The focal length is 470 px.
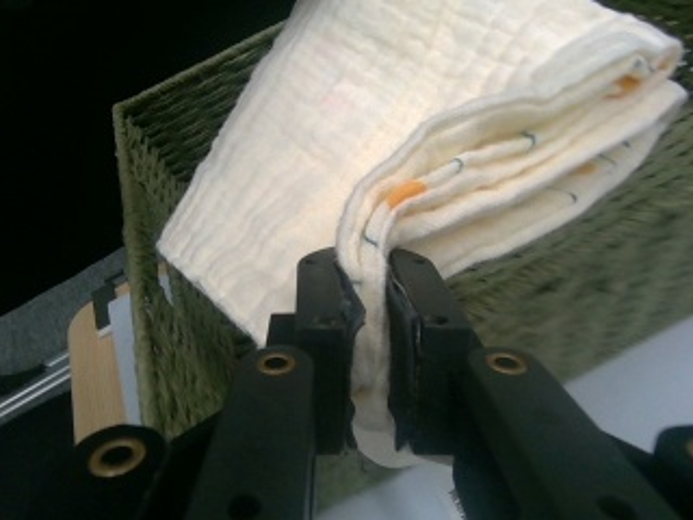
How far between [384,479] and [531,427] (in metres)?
0.197

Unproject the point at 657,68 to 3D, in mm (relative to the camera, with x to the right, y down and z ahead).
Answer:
(76, -47, 119)

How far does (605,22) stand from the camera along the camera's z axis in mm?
119

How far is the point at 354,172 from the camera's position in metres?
0.144

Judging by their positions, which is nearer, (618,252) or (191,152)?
(618,252)

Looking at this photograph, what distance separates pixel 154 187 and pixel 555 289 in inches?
9.47

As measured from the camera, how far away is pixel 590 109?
0.120 m

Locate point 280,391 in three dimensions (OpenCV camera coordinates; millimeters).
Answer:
(-9, 18, 64)

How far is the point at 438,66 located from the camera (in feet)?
0.466

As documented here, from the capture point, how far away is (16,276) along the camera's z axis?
1.134m

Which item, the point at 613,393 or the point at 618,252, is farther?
the point at 613,393

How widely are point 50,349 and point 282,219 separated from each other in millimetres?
1376

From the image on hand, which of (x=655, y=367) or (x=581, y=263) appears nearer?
(x=581, y=263)

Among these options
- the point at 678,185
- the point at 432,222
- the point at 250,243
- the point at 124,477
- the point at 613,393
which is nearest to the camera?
the point at 124,477

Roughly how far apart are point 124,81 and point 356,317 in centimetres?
94.5

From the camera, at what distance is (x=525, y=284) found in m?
0.155

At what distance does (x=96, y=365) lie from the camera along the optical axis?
34.9 centimetres

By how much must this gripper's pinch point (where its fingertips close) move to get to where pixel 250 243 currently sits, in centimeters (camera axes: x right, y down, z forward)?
(-3.3, -1.2, 3.6)

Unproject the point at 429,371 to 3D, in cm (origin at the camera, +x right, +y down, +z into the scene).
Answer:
(1.3, 1.8, 7.6)

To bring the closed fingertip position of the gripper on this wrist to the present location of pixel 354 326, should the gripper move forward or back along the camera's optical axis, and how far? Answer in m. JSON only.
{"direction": "back", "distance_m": 0.026}

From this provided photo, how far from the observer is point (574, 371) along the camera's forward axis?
235mm

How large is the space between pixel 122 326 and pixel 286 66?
10.63 inches

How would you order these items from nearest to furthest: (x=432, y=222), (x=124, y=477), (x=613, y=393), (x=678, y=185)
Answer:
(x=124, y=477) → (x=432, y=222) → (x=613, y=393) → (x=678, y=185)

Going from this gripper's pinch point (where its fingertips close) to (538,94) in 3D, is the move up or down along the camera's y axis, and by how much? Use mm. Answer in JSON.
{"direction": "up", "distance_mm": 45}

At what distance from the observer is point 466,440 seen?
0.070m

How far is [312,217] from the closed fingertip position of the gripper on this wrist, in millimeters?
37
